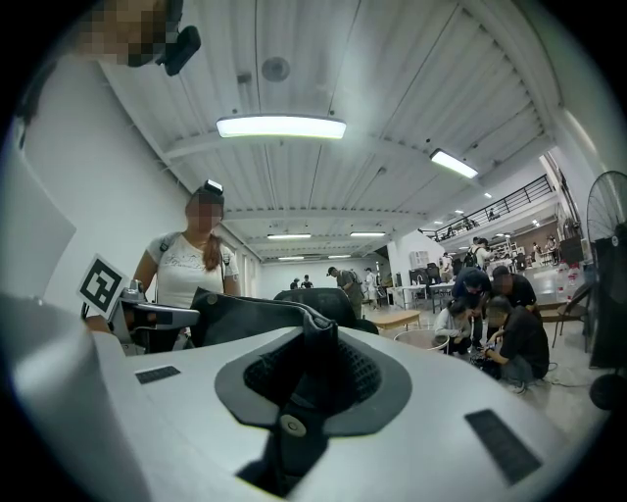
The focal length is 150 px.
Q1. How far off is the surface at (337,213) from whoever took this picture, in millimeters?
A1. 3619

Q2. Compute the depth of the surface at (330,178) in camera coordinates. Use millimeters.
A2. 2488

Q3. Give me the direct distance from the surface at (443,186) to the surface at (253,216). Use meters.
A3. 4.462

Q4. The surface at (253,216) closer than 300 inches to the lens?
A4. yes

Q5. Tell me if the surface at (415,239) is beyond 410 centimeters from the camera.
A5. yes

